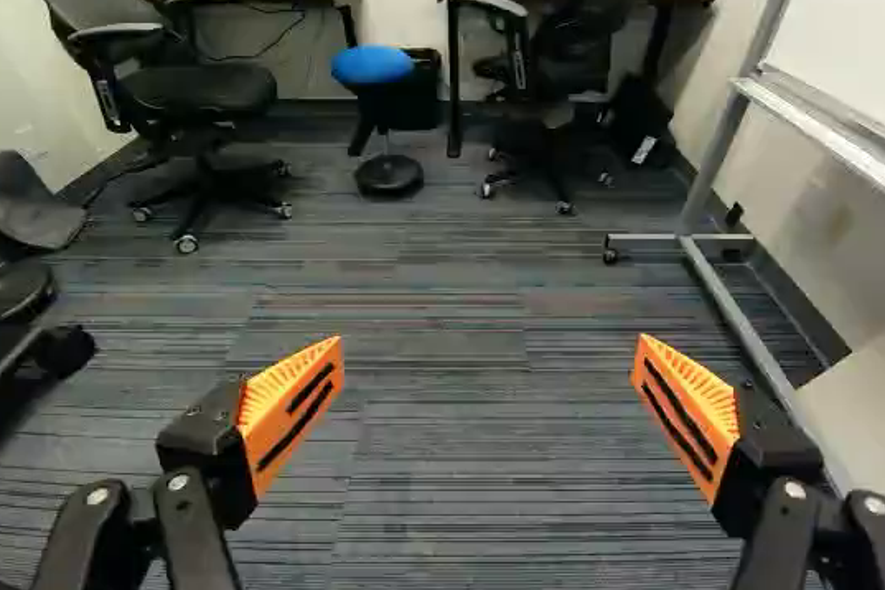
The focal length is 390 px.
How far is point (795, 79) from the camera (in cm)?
94.6
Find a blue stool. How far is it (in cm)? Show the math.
Location: (376, 74)
Endpoints: (372, 47), (382, 195)
Apparent span = √((382 - 372)² + (195 - 47)²) = 148 px
Physical span ≈ 59.4 cm
Depth = focal length · physical span / apparent span = 390 · 59.4 / 148 = 156.5 cm
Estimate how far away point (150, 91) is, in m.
1.31
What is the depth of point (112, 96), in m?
1.19
